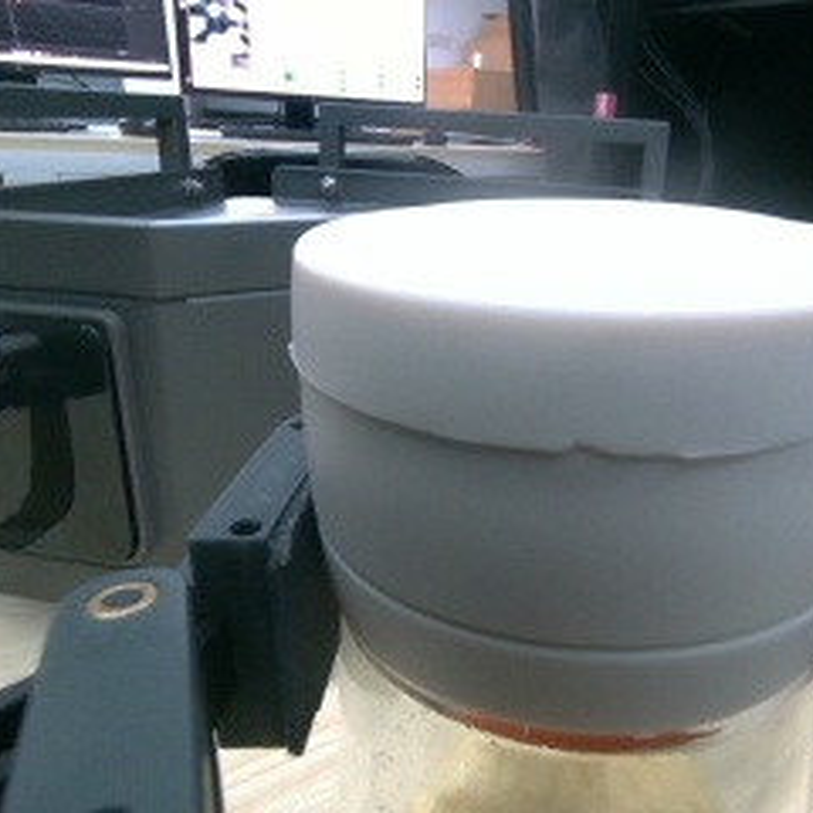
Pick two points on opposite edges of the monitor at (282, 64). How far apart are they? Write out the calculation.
Actual size ≈ 58.9 cm
Edges: (181, 64), (421, 64)
Size in pixels = 421 - 181 = 240 px
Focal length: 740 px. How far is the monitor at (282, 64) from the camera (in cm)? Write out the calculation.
Distance from the camera = focal length × actual size / size in pixels = 740 × 58.9 / 240 = 181.6 cm
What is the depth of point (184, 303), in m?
0.196
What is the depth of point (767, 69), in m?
1.440
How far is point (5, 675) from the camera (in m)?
0.236
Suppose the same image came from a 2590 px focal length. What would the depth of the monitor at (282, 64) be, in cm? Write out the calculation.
Distance from the camera = focal length × actual size / size in pixels = 2590 × 58.9 / 240 = 635.6 cm
